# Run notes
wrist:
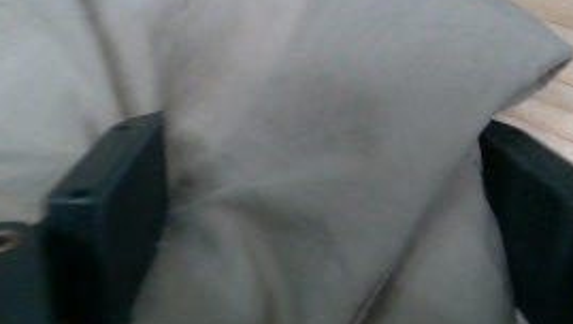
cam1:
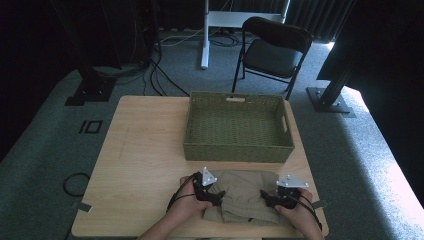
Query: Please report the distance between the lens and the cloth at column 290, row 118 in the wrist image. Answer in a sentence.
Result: The picture puts the cloth at column 290, row 118 in the wrist image at a depth of 0.092 metres.
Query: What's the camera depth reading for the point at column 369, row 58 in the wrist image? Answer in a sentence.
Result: The depth at the point at column 369, row 58 in the wrist image is 0.091 metres.
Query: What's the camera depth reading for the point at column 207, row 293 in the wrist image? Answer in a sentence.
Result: Relative to the camera, the point at column 207, row 293 in the wrist image sits at a depth of 0.080 metres.
